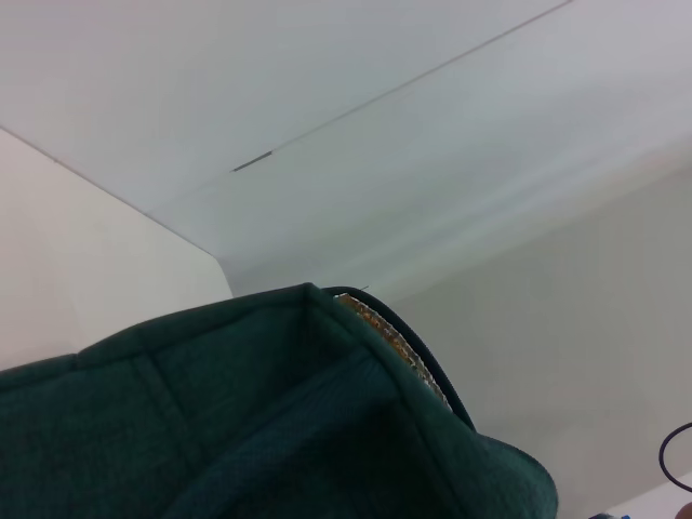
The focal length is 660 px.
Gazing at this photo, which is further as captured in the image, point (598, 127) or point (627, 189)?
point (627, 189)

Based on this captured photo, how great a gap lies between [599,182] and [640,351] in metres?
0.423

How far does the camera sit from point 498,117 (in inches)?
29.86

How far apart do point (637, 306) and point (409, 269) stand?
52.4 centimetres

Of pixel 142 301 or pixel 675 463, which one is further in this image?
pixel 675 463

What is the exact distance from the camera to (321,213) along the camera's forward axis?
2.771 ft

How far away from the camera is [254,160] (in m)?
0.649

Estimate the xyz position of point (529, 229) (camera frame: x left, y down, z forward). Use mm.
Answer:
(-390, -67, 1361)

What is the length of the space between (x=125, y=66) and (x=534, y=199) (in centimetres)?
84.9

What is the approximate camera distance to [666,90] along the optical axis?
0.888m

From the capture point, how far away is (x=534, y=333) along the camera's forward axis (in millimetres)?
1455

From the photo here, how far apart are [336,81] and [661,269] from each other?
1107 mm

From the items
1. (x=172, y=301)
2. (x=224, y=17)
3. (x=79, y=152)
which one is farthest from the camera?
(x=172, y=301)

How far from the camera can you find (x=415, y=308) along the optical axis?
4.875 ft

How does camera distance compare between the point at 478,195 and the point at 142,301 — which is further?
the point at 478,195

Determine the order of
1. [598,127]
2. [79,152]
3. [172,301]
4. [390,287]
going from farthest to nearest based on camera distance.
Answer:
1. [390,287]
2. [598,127]
3. [172,301]
4. [79,152]

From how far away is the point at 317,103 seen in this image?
1.934 ft

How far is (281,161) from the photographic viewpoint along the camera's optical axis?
2.197 feet

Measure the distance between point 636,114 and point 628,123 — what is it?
0.030 m

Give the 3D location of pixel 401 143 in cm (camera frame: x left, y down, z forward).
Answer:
(-6.9, -13.2, 73.1)

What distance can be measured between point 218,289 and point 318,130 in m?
0.280

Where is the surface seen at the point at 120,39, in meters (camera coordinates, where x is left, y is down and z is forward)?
(0.141, -0.144, 0.428)

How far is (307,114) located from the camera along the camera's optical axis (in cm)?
60.0
